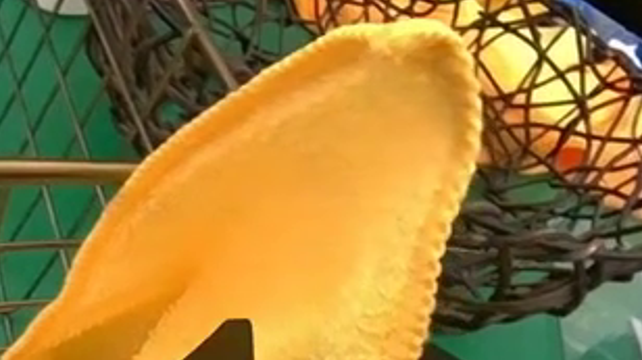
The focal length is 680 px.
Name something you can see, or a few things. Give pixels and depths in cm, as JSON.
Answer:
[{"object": "yellow towel", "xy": [288, 248], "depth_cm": 9.8}]

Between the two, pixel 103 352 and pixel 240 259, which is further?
pixel 103 352

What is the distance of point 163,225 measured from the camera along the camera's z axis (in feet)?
0.36

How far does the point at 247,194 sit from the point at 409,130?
0.03 metres

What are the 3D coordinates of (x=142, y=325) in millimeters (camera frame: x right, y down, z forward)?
(-34, 28, 124)

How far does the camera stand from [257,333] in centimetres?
9.6

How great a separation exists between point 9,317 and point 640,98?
1.136 ft

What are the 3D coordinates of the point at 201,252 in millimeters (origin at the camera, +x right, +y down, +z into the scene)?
(-20, 12, 110)

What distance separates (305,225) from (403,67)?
0.085 ft

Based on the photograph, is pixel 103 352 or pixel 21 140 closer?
pixel 103 352

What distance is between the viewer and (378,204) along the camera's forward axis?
8.9cm

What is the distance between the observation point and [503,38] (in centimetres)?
46.0

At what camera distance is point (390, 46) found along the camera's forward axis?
0.279ft

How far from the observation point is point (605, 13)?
1043 mm

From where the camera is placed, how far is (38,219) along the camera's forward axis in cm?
27.3

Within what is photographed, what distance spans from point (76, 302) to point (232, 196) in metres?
0.05

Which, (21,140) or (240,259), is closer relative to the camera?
(240,259)

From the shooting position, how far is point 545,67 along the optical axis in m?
0.44
